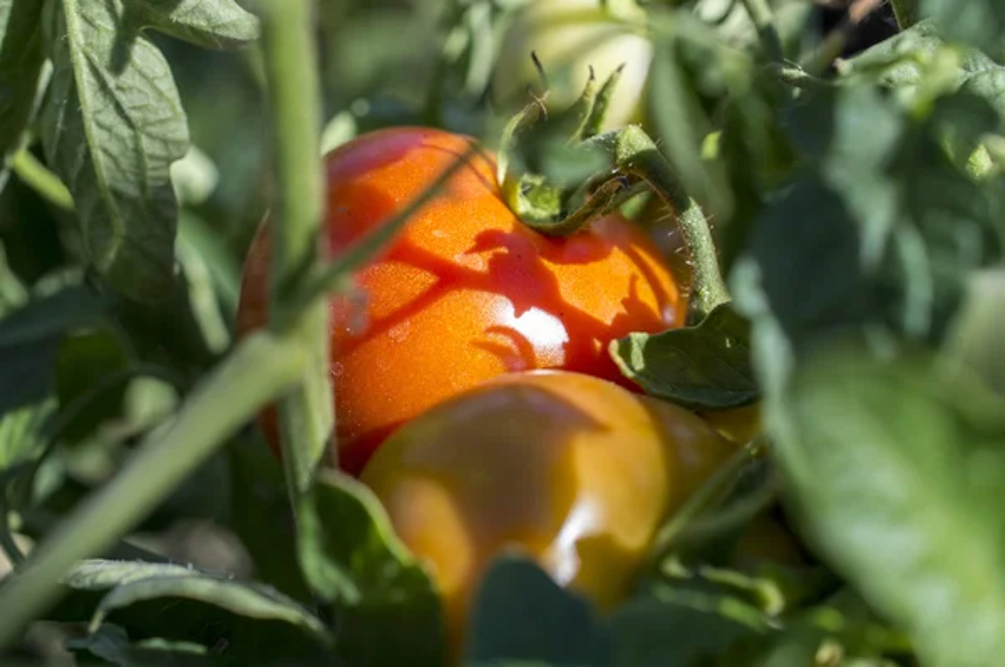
I'm curious how long the ripening tomato at (459, 285) is. [cm] No need to be exact. Write numbers in words.
Answer: Eight centimetres.
Along the viewing direction, how far away is the green stem at (685, 211)? [cm] No need to be exact. Write numbers in words.
Answer: Thirty-seven centimetres.
What width must the gripper clear to close on the tomato cluster? [cm] No need to be exact. Write numbers in words.
Answer: Nine centimetres.
Which would the camera see as farther away: the yellowish green tomato at (541, 481) or the ripening tomato at (459, 285)?
Answer: The ripening tomato.
